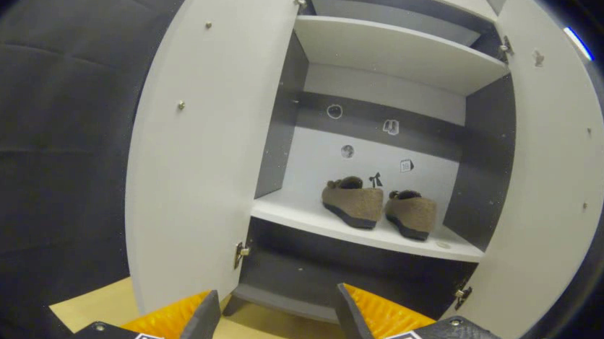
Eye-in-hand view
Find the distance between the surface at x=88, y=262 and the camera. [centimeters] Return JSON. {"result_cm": 61.5}
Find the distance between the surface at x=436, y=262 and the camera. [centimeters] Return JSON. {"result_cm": 57.0}
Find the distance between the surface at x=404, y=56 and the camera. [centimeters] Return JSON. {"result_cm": 46.5}
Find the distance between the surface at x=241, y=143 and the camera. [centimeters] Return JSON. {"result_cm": 33.6}
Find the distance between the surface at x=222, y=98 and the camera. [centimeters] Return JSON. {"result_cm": 25.3}
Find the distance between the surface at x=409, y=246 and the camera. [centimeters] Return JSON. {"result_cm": 37.9}
